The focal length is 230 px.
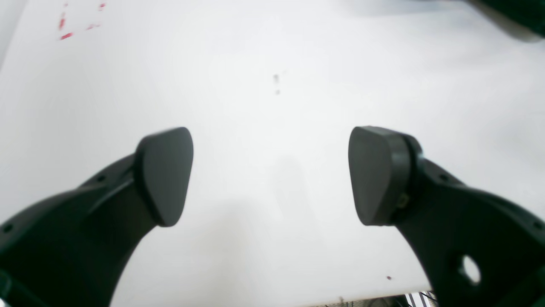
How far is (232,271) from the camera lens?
19.1cm

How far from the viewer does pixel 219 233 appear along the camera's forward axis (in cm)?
20.4

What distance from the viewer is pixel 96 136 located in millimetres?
281

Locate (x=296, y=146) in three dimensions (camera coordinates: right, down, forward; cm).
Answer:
(1.8, -0.9, 20.8)

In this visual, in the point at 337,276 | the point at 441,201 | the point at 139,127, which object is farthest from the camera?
the point at 139,127

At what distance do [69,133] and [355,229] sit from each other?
358 millimetres

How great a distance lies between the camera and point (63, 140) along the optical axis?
0.293 meters

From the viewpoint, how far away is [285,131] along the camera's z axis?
21.6cm

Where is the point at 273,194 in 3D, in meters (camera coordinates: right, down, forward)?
(-0.003, 0.034, 0.201)

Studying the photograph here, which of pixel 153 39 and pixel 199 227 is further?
pixel 153 39

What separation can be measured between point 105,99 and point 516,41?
436 millimetres

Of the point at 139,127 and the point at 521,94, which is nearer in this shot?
the point at 521,94

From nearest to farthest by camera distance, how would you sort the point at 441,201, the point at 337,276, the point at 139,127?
the point at 441,201
the point at 337,276
the point at 139,127

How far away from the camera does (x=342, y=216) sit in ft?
0.596

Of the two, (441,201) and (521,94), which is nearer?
(441,201)

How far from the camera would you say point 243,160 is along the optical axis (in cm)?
21.9

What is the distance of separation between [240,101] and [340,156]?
0.116 metres

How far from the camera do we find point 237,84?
0.811 feet

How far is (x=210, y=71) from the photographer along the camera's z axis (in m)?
0.263

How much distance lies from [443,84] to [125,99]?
0.341 meters

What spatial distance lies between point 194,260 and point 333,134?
16.5cm

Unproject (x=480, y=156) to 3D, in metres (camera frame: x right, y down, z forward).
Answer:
(0.152, 0.000, 0.171)

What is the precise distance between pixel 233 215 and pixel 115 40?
0.315m
